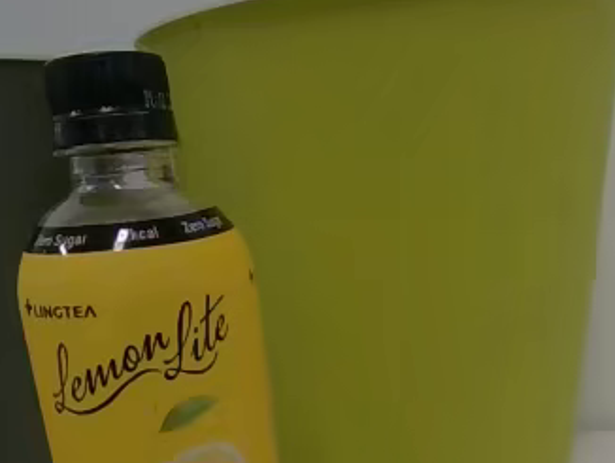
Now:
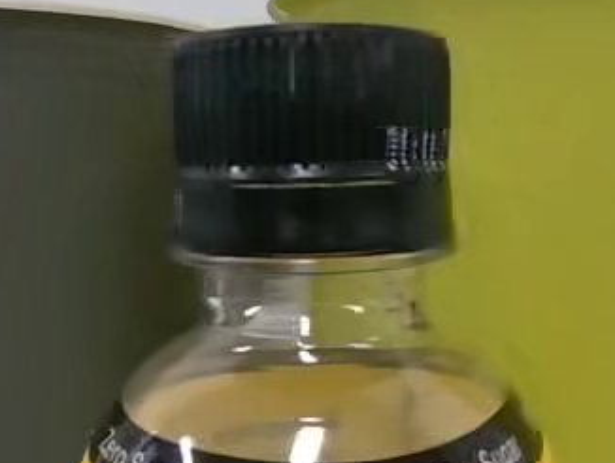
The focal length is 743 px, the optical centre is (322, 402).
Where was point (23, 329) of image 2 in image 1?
out of view
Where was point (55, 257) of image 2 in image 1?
[11, 215]
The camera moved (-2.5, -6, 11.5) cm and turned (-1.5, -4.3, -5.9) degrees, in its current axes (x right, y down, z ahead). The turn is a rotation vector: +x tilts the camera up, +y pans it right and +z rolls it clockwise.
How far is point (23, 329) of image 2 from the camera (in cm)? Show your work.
Same point in image 1: out of view, so can't triangulate
Depth ≈ 21.3 cm
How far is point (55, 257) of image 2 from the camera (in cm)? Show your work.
Same point in image 1: (11, 215)
Lens distortion: small
With the camera's turn undone = (11, 215) rotated by (1.5, 4.3, 5.9) degrees = (94, 172)
Parallax in y = 172 − 257 = -85 px
Pixels from centre = 172 − 402 = -230 px
Depth = (focal length × move down − pixels from centre × move ahead) / parallax = (743 × (-6) − (-230) × 11.5) / (-85) = (-4458 − (-2645)) / (-85) = -1813 / (-85) = 21.3 cm
